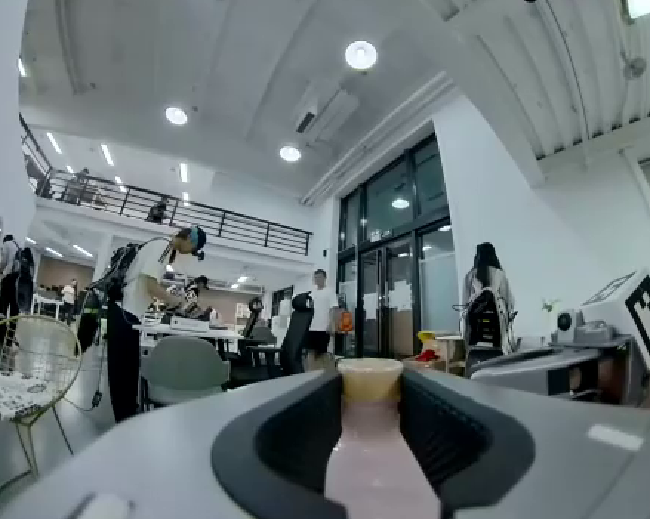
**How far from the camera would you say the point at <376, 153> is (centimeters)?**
Depth: 493 centimeters.

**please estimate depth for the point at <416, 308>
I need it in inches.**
Roughly 144 inches from the viewpoint.

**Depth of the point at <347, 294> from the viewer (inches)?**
Its depth is about 216 inches.

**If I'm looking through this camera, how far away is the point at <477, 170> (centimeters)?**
Depth: 263 centimeters.

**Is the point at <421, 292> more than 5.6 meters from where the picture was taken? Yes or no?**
No

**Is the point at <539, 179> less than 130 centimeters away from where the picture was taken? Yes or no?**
No

